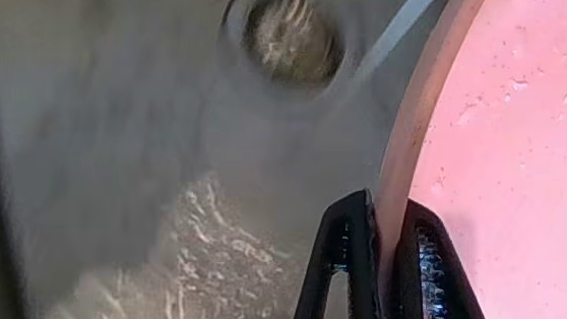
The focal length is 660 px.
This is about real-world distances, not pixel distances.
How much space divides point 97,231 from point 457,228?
37.2 centimetres

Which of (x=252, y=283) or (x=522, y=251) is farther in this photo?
(x=252, y=283)

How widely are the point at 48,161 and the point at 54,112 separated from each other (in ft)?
0.12

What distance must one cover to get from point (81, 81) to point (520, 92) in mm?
412

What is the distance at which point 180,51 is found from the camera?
1.757 ft

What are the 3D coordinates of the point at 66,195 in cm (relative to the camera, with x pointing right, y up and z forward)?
(-15.5, -2.7, 47.9)

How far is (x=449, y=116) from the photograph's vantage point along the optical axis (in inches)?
5.59

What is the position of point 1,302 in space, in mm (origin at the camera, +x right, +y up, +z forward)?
(-166, -85, 387)

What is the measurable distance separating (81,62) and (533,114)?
417 mm

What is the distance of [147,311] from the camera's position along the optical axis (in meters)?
0.47

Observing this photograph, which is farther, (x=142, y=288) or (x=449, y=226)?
(x=142, y=288)

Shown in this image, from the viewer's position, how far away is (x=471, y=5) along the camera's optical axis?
0.383 ft

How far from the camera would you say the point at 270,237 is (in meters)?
0.52

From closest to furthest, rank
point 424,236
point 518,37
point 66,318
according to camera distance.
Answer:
point 424,236 < point 518,37 < point 66,318

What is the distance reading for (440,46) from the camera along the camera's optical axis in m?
0.12

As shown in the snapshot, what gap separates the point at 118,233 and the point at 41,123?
3.78 inches

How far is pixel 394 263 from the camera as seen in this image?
0.11 meters

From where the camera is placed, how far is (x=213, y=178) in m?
0.52

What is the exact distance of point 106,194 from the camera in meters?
0.49

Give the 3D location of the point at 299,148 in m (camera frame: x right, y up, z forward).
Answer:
(0.013, 0.007, 0.543)

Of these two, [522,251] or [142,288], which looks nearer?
[522,251]

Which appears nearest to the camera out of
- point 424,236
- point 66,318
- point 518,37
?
point 424,236

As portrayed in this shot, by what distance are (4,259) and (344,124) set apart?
28.2cm
